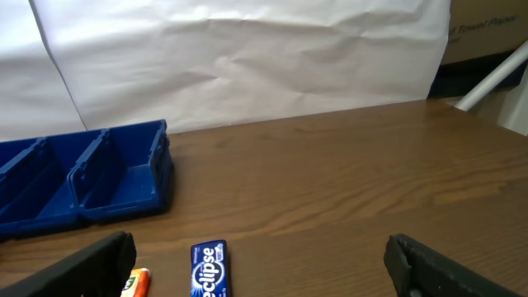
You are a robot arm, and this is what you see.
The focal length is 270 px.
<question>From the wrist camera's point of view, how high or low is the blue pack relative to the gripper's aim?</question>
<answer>down: 0.155 metres</answer>
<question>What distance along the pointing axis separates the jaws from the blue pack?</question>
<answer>around 0.110 metres</answer>
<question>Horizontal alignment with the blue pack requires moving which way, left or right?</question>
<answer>left</answer>
